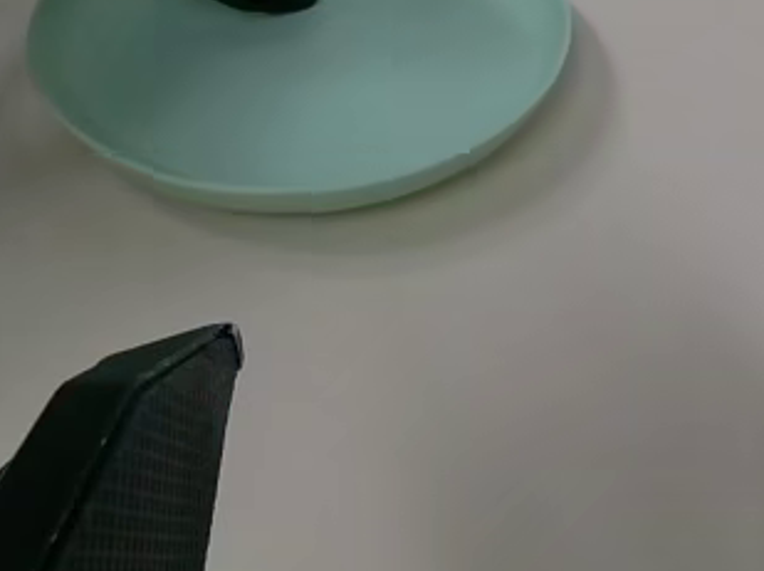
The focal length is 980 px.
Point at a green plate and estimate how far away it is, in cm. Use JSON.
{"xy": [347, 105], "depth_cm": 34.8}
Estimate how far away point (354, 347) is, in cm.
27.9
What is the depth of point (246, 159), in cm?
32.8
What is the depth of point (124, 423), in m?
0.075
